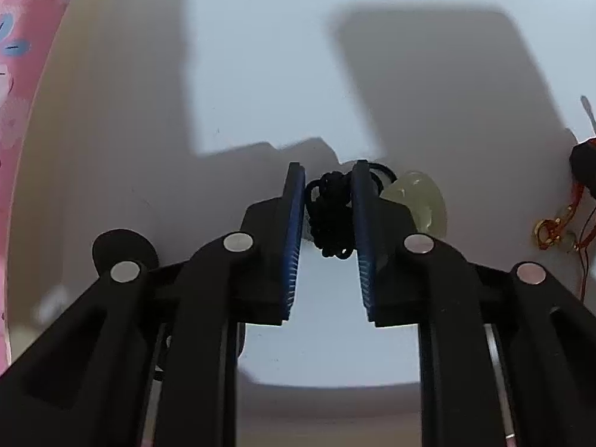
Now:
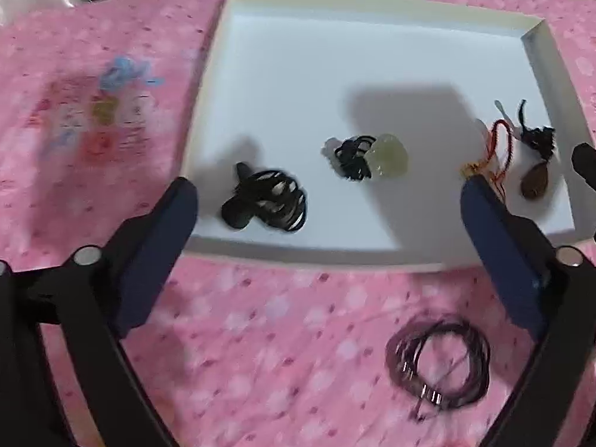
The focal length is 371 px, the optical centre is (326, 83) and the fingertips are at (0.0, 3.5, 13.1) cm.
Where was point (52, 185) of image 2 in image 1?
out of view
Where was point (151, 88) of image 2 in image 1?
[10, 59]
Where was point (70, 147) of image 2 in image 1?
out of view
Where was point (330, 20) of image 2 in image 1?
out of view
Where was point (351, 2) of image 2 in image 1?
out of view
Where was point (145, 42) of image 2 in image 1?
out of view
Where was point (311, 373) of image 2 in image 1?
out of view
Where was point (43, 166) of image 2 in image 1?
out of view
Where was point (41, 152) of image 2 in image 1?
out of view
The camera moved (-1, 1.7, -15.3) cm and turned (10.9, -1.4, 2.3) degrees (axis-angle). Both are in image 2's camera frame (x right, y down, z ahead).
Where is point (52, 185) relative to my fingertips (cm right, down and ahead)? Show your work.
Match in image 1: out of view, so can't triangulate
Estimated depth ≈ 22.7 cm
Right of the camera ≈ -21.9 cm
Down from the camera ≈ 8.2 cm
From the fingertips = (right, down, depth) - fingertips = (-21.9, 8.2, 22.7) - (0.0, 3.5, 13.1) = (-21.9, 4.7, 9.6) cm
Between the fingers? no
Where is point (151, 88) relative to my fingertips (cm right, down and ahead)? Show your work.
Match in image 1: (10, 59)
Lens distortion: too large to triangulate
Estimated depth ≈ 29.5 cm
Right of the camera ≈ -15.1 cm
Down from the camera ≈ 0.4 cm
From the fingertips = (right, down, depth) - fingertips = (-15.1, 0.4, 29.5) - (0.0, 3.5, 13.1) = (-15.1, -3.1, 16.4) cm
Between the fingers? no
